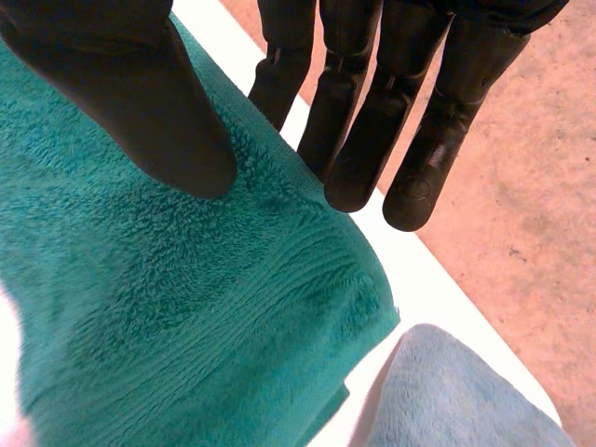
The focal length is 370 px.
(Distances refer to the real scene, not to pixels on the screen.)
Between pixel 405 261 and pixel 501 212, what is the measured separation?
0.573 feet

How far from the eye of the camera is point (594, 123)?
0.496 m

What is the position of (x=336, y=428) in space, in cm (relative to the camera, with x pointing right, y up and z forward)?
(3.4, -16.7, 29.3)

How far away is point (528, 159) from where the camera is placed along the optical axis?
1.788ft

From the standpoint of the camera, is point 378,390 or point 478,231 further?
point 478,231

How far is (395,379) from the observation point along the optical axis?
300mm

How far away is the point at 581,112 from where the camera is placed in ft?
1.644

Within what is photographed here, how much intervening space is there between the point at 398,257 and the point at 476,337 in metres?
0.172

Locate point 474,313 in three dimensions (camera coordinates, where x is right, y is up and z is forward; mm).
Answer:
(298, -154, 604)

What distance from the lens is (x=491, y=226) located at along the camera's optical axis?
1.939 feet

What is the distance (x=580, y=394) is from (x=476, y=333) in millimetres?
187

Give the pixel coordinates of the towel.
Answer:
(141, 308)

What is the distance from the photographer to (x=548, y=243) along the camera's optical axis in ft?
1.806

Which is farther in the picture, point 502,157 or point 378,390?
point 502,157

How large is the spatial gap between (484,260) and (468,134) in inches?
8.19

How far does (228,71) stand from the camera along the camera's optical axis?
23.52 inches

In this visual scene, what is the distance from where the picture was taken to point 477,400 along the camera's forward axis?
32.2 centimetres
